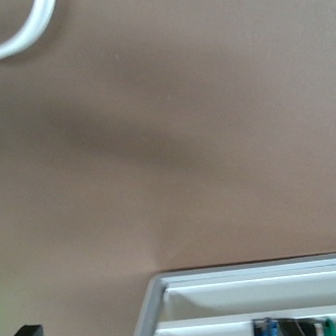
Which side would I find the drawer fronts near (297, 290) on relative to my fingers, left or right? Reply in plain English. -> Measured against the claw, the drawer fronts near (297, 290) lies right.
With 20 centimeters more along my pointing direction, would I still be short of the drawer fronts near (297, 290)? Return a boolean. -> True
